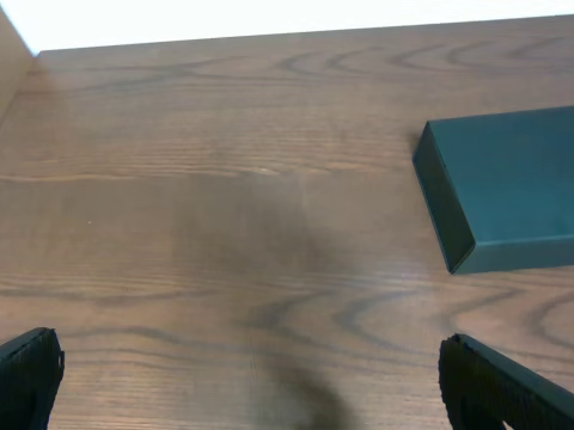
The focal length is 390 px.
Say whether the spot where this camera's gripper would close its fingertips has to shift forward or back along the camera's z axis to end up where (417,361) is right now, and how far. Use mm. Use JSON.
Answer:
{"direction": "forward", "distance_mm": 342}

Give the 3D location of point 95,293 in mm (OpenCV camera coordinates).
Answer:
(-252, 103, 488)

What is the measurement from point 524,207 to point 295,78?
419mm

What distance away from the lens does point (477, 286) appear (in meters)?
0.48

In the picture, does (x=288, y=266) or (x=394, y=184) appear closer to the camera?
(x=288, y=266)

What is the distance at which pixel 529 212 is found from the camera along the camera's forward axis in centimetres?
43.5

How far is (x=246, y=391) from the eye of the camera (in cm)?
42.3

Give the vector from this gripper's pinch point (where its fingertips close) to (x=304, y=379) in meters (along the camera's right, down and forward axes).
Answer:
(0.028, 0.147, 0.334)

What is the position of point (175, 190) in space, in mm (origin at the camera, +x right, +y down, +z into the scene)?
(-168, -37, 570)

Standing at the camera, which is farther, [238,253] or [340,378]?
[238,253]

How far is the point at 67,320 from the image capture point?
1.538ft

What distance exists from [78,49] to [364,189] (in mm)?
662

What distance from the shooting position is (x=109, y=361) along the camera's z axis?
0.44 meters

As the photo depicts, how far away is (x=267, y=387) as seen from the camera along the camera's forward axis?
42.5cm

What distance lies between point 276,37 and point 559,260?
59.0 cm

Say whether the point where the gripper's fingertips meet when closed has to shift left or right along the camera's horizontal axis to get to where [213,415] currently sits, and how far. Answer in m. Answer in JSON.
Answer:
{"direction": "left", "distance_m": 0.070}

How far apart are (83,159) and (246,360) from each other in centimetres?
42.4

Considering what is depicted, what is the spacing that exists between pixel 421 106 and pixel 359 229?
0.25 metres

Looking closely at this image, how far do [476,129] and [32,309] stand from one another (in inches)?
23.98

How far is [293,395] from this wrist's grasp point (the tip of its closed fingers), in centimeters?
36.4

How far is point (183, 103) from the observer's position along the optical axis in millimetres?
669

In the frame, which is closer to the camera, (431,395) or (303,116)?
(431,395)

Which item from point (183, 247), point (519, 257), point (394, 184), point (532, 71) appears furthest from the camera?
point (532, 71)

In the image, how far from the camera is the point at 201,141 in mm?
621

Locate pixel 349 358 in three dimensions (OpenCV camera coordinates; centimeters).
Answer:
(6.9, 16.1, 44.0)

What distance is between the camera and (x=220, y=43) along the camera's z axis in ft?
2.48

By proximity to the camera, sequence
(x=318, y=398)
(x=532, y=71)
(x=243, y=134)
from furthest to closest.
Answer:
(x=532, y=71)
(x=243, y=134)
(x=318, y=398)
